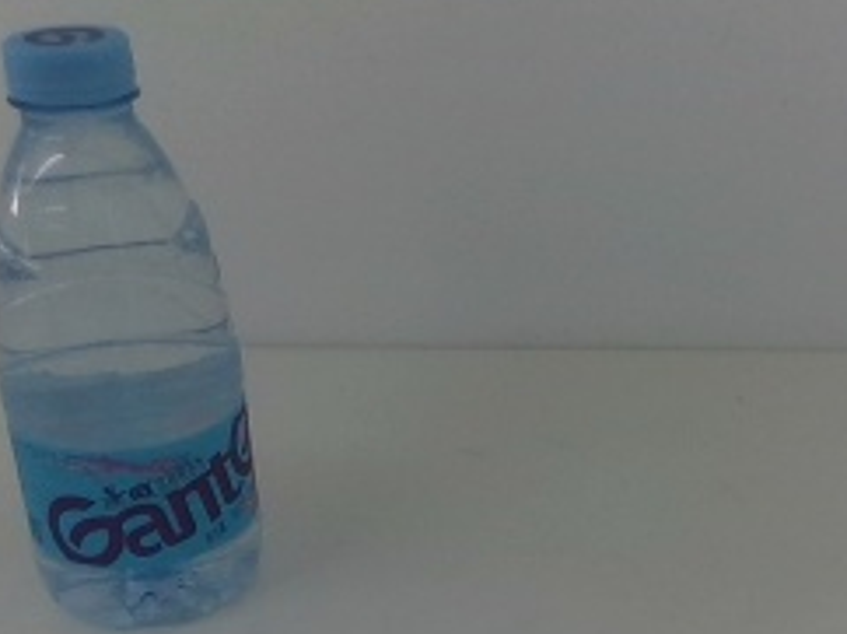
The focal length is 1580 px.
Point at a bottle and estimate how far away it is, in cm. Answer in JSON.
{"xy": [113, 327], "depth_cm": 42.2}
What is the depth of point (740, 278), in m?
0.63
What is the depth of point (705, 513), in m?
0.53
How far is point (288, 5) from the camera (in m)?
0.58
